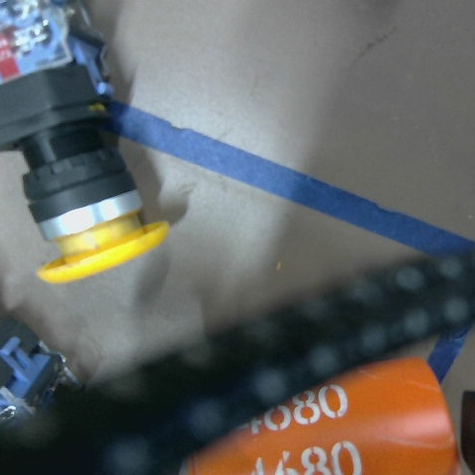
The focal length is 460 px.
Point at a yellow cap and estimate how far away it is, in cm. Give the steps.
Pixel: (113, 242)
Opposite edges: (37, 270), (167, 224)
Apparent span = √((167 - 37)² + (270 - 224)²) = 138 px
Real span ≈ 3.8 cm
Depth = focal length × real span / apparent span = 460 × 3.8 / 138 = 12.7 cm
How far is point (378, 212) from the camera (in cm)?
15.7
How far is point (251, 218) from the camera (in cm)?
15.6
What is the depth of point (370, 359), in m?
0.164
